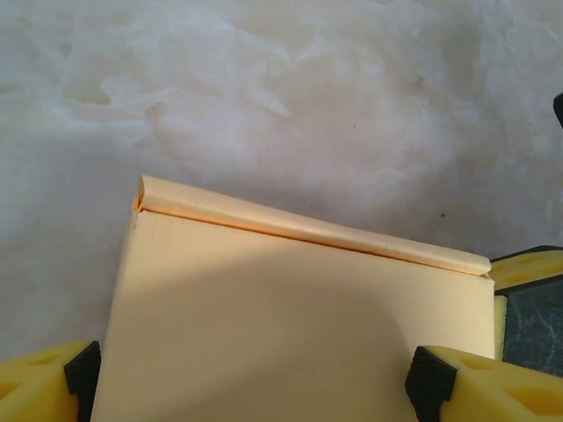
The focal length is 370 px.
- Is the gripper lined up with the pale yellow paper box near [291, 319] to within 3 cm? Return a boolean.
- True
